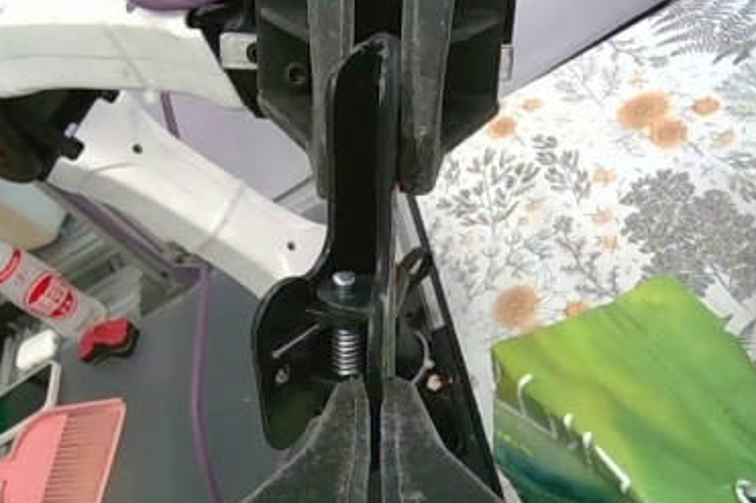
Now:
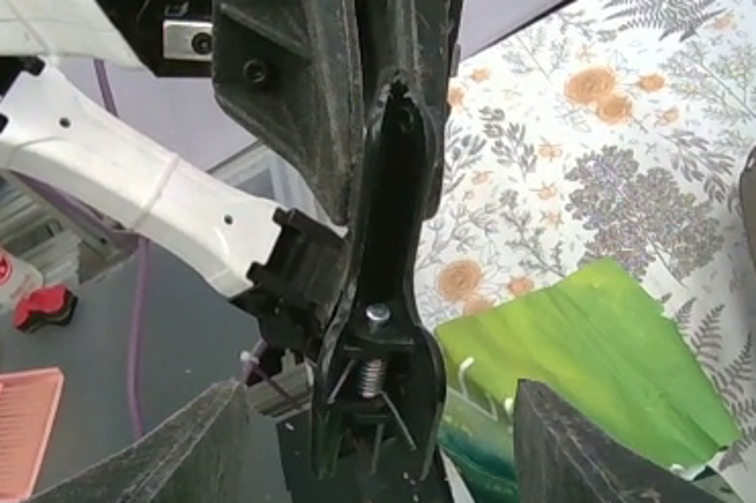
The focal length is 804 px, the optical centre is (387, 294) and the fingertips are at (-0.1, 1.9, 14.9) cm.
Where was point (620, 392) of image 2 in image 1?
[682, 407]
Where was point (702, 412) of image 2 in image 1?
out of view
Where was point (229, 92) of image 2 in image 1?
[270, 95]
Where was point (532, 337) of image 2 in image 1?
[591, 353]
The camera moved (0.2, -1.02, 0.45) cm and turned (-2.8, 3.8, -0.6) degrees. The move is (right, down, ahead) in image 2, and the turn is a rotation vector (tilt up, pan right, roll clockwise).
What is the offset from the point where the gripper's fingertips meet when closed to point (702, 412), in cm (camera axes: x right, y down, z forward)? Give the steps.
In image 1: out of view, so can't triangulate
Depth ≈ 37.0 cm
Right of the camera = (x − centre x) × depth / focal length = (702 − 387) × 37.0 / 804 = 14.5 cm
Down from the camera = (y − centre y) × depth / focal length = (412 − 294) × 37.0 / 804 = 5.4 cm
From the fingertips = (right, down, depth) − fingertips = (14.5, 5.4, 37.0) − (-0.1, 1.9, 14.9) = (14.6, 3.5, 22.1) cm
Is that point where the fingertips would close? no
